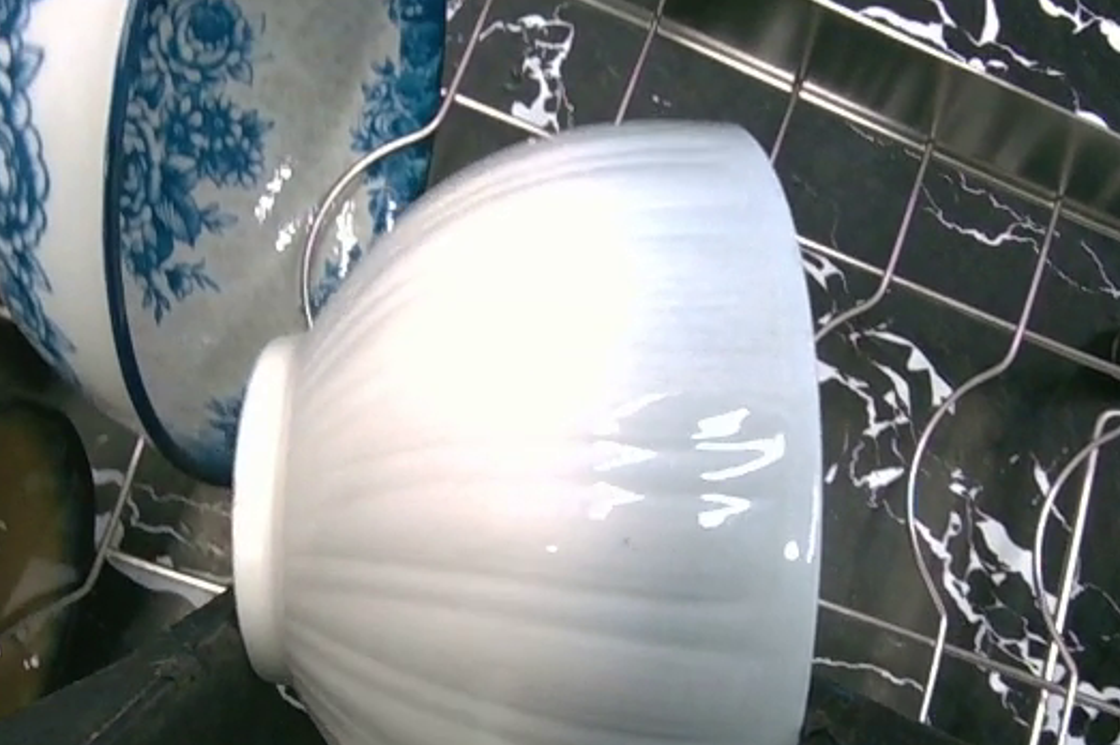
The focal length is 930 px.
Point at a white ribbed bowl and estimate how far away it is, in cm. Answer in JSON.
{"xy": [530, 448], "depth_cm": 8.9}
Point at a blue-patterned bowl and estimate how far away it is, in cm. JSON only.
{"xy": [176, 95], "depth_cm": 18.2}
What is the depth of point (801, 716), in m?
0.088
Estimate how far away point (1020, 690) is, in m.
0.279
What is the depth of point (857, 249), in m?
0.280
